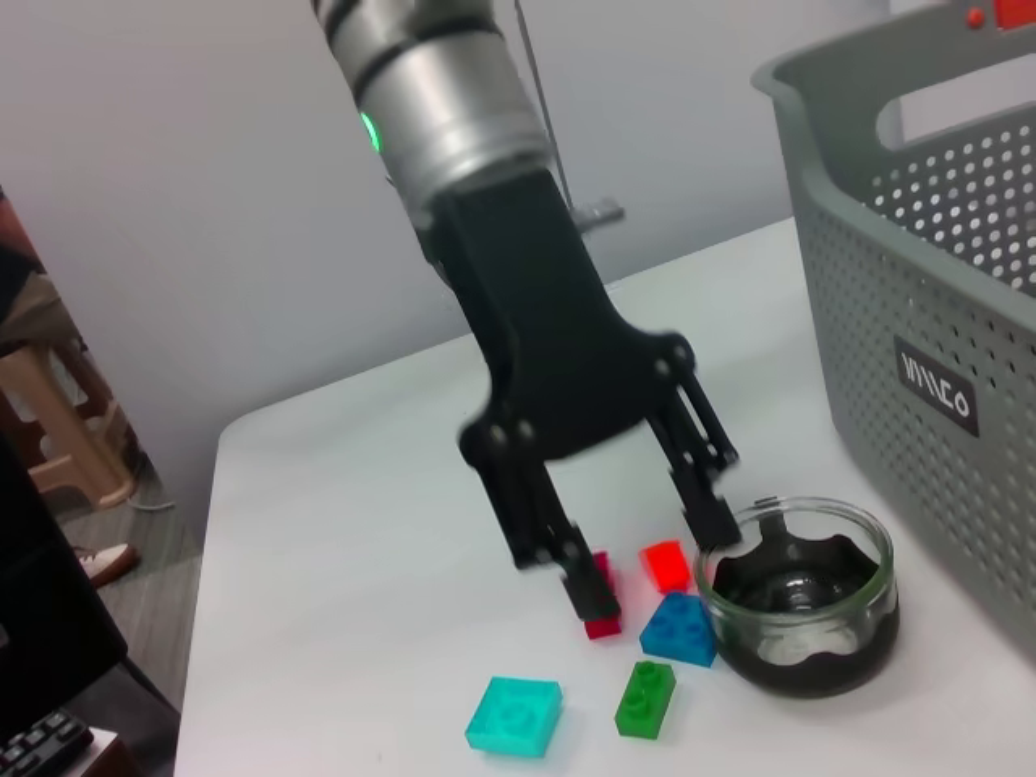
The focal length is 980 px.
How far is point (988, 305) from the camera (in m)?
0.294
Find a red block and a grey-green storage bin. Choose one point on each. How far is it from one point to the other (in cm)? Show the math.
Red block: pixel (664, 564), depth ≈ 45.8 cm
Grey-green storage bin: pixel (939, 309), depth ≈ 33.8 cm
Difference across the image ≈ 13.3 cm
Depth difference = 45.8 - 33.8 = 12.0 cm
Total distance = sqrt(difference across the image^2 + depth difference^2) = sqrt(13.3^2 + 12.0^2) = 17.9 cm
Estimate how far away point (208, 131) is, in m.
0.710
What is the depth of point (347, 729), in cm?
44.3
